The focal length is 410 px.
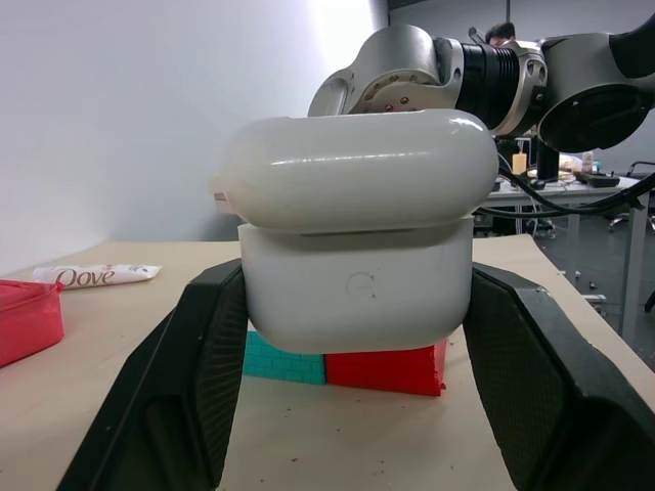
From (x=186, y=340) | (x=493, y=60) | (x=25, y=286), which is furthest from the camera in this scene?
(x=25, y=286)

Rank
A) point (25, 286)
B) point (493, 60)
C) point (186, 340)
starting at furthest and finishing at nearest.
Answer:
point (25, 286)
point (493, 60)
point (186, 340)

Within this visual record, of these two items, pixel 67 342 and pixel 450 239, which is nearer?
pixel 450 239

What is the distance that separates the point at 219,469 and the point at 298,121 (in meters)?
0.065

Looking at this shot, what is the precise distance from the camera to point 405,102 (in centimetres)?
25.9

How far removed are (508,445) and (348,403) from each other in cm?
20.4

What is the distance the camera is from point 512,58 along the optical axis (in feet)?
0.853

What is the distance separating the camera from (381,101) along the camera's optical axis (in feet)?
0.847

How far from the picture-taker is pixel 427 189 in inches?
2.83

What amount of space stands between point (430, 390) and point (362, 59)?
8.59 inches

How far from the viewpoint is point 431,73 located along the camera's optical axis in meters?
0.246

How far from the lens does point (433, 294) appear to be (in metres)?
0.082

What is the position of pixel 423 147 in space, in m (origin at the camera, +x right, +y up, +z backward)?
(0.018, 0.018, -0.072)

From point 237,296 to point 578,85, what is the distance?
0.906ft

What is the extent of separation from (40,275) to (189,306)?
0.656 meters

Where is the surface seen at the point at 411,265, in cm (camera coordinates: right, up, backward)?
(1.8, -0.4, -8.2)

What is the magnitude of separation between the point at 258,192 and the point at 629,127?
30.4 centimetres

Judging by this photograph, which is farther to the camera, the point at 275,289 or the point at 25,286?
the point at 25,286

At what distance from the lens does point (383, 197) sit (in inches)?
2.84

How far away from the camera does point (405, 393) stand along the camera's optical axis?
0.259 metres

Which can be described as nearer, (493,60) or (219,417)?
(219,417)

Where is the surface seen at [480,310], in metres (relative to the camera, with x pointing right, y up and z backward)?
(0.034, -0.014, -0.085)

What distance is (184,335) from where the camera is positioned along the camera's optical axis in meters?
0.066
